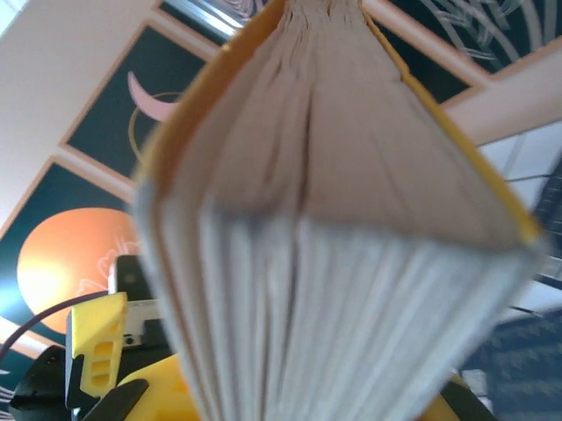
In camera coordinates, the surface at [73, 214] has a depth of 68.7 cm.
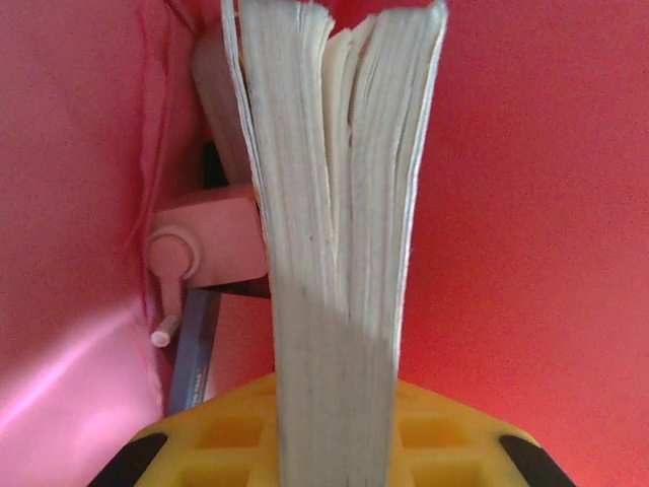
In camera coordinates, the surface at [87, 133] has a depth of 15.0 cm.
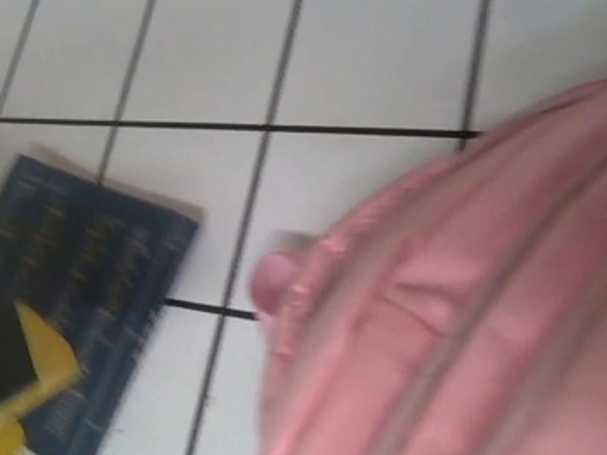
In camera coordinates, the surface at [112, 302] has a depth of 34.1 cm.
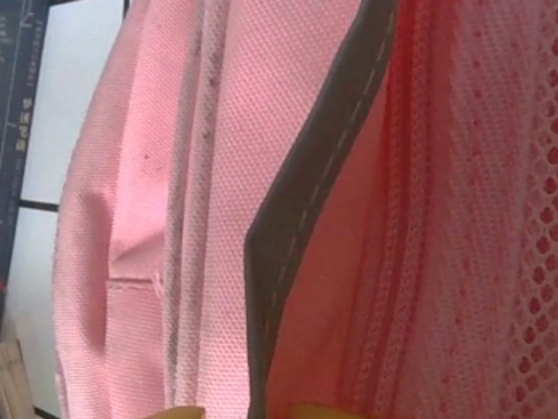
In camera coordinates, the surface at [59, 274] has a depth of 16.4 cm.
